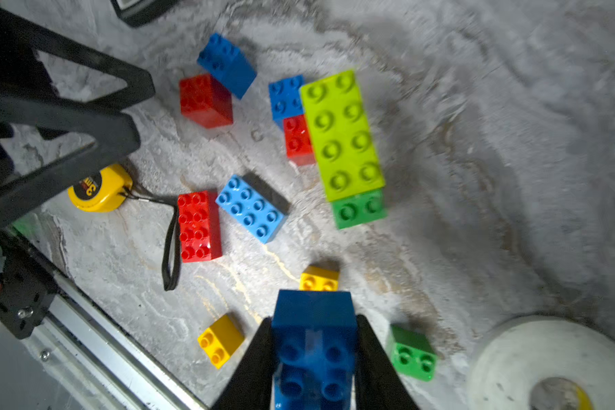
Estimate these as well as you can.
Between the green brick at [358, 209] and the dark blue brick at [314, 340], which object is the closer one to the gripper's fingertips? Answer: the dark blue brick
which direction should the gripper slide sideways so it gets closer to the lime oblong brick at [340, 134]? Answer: right
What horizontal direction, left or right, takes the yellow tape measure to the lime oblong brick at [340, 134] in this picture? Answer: right
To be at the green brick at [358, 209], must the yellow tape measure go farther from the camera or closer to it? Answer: closer
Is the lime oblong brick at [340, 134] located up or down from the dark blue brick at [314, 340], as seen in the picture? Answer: up
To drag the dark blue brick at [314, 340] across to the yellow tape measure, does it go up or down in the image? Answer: up
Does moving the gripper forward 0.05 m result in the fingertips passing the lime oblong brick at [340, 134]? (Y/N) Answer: N
